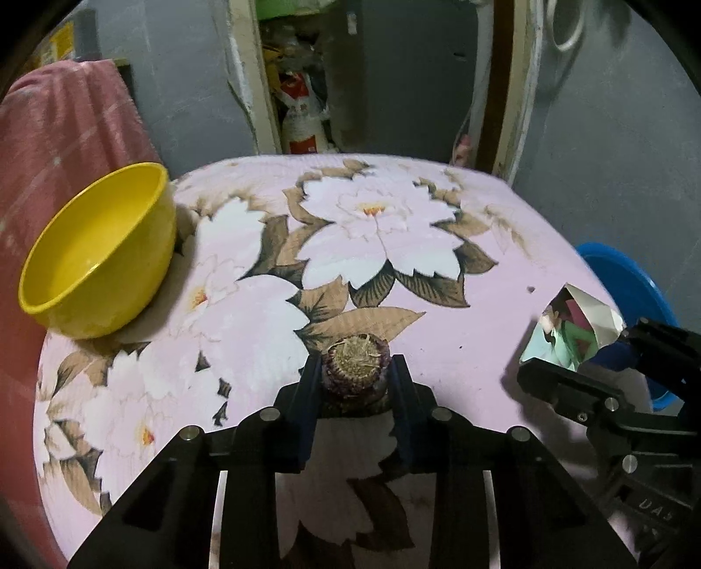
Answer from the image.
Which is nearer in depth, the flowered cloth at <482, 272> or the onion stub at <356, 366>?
The onion stub.
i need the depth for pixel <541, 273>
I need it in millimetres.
~146 mm.
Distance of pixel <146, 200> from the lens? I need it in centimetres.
~15.0 cm.
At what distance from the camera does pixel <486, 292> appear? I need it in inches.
~5.6 in.
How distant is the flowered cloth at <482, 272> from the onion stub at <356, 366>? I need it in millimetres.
~95 mm.
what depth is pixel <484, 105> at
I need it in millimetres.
~628 mm.
